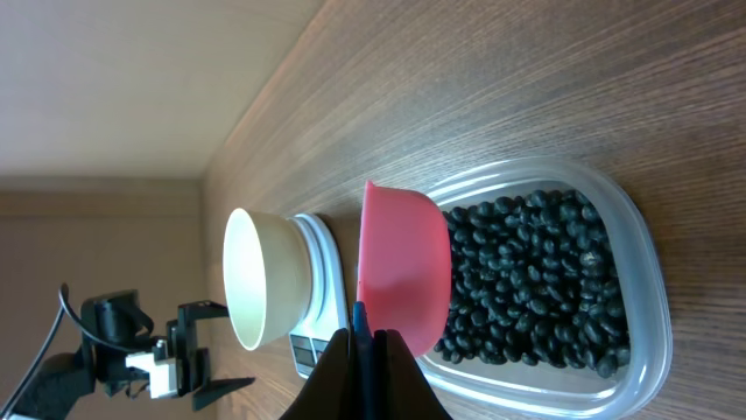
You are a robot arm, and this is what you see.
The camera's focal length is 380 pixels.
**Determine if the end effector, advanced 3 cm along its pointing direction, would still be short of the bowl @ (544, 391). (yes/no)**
yes

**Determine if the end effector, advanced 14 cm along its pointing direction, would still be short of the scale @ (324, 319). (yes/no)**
yes

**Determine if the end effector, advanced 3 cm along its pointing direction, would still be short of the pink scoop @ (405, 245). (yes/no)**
yes

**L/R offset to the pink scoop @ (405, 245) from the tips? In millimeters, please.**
right 13 mm

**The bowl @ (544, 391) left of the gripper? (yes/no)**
no

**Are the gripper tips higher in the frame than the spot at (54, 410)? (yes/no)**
yes

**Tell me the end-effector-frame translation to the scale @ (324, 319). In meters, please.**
left 0.055 m / down 0.233 m / forward 0.281 m

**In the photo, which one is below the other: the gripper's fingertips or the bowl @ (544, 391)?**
the bowl @ (544, 391)

